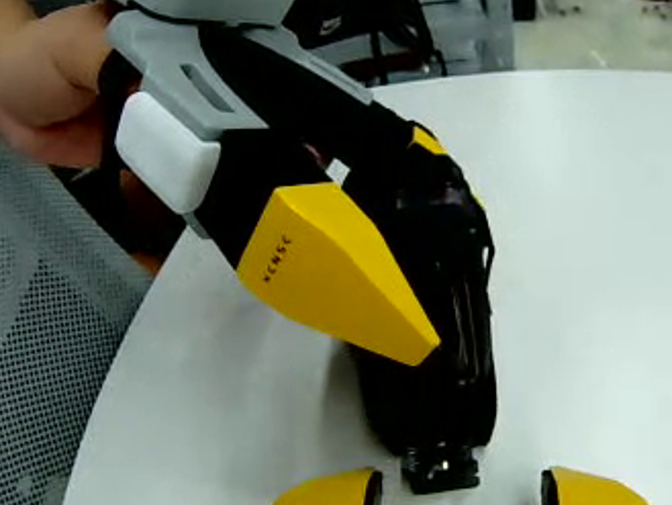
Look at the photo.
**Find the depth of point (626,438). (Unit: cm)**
12.4 cm

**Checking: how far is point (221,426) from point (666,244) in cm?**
24.6 cm

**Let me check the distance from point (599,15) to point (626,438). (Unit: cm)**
390.0 cm

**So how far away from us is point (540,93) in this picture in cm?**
35.0 cm

